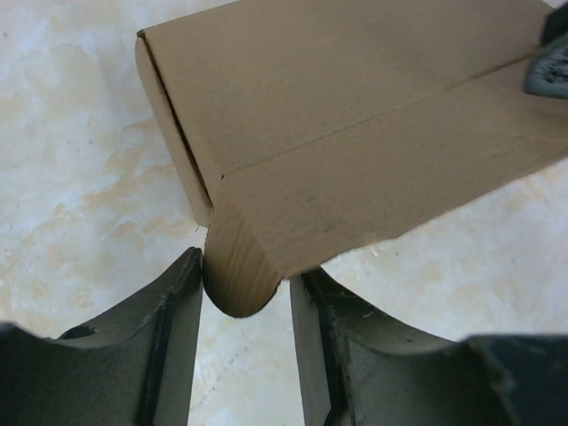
Is the gap between the fingertips and the box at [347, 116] smaller than 10 cm?
1. Yes 2. No
1. Yes
